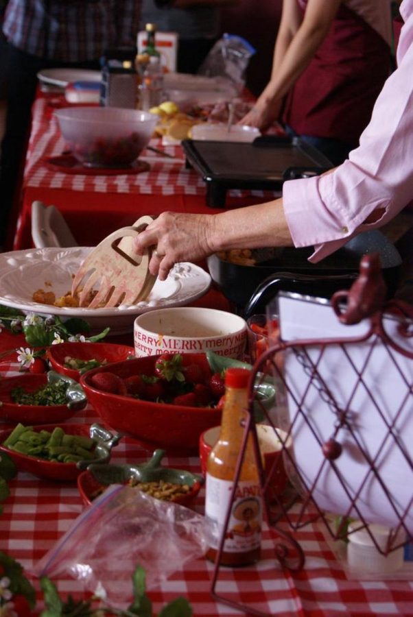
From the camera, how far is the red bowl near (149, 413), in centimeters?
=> Approximately 148.0 cm
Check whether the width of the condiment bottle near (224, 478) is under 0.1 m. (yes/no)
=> Yes
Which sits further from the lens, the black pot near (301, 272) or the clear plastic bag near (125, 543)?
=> The black pot
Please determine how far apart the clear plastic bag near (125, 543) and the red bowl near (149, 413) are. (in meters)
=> Approximately 0.208 m
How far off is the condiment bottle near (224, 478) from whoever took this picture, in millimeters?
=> Approximately 1279 mm
